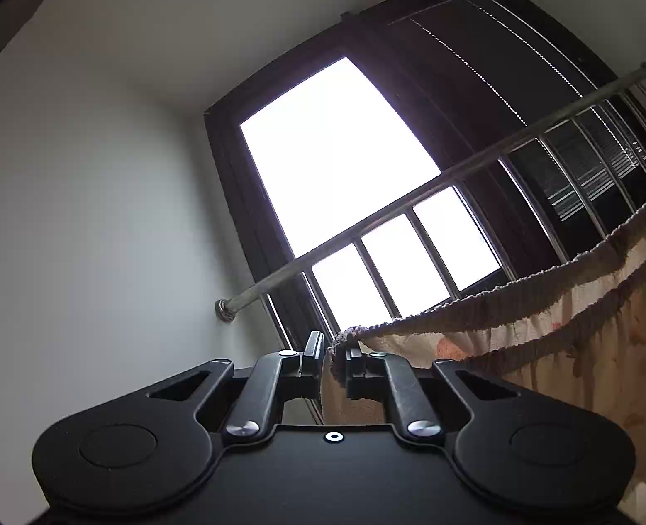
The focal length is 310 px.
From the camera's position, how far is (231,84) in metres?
1.06

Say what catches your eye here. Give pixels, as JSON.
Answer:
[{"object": "dark-framed window", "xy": [338, 157]}, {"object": "cloth", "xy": [575, 364]}, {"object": "waistband", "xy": [492, 306]}]

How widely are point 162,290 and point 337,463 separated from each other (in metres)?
0.66

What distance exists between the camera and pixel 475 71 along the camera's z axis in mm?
763

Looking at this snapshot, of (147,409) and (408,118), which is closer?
(147,409)

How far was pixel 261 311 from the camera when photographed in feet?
2.81

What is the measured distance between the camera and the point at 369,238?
2.300 ft

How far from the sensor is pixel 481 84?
748 millimetres

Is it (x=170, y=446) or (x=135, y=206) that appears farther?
(x=135, y=206)

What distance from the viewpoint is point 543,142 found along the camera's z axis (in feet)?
1.81

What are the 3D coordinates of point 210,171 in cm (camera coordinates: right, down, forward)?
(-40.3, -32.6, 103.3)

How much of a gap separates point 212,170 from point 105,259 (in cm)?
62.6

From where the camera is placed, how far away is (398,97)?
83.0 centimetres

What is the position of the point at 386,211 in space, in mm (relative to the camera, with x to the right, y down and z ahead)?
(134, -107, 644)

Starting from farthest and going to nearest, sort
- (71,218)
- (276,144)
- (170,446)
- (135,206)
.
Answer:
(276,144)
(135,206)
(71,218)
(170,446)

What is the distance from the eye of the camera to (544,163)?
0.60 m

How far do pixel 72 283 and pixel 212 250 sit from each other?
1.479 feet

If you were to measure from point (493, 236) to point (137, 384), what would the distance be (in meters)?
0.75
